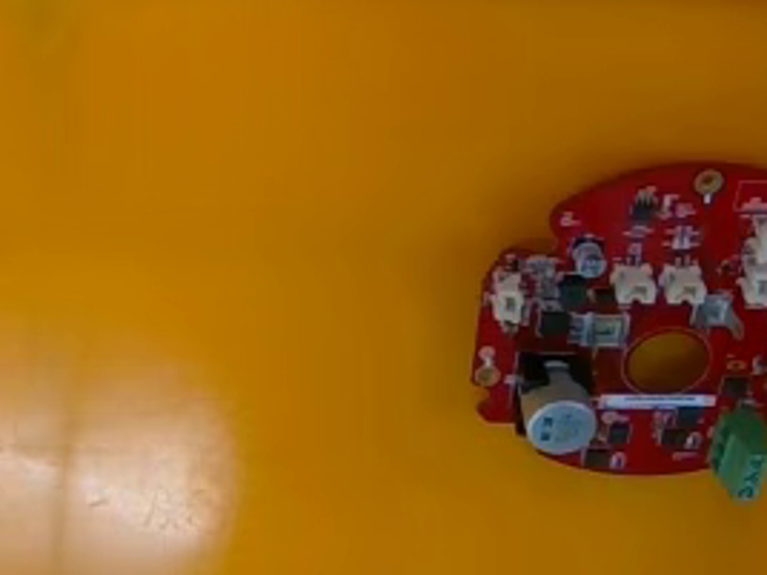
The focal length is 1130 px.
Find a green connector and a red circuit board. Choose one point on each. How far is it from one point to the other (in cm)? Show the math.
Green connector: at (739, 450), depth ≈ 26.5 cm
Red circuit board: at (568, 298), depth ≈ 25.3 cm
Offset in the image plane ≈ 5.8 cm
Depth offset = 26.5 - 25.3 = 1.2 cm
Straight-line distance = sqrt(offset in the image plane^2 + depth offset^2) = sqrt(5.8^2 + 1.2^2) = 5.9 cm
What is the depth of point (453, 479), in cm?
28.6
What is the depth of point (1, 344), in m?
0.272
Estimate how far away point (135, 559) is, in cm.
29.6
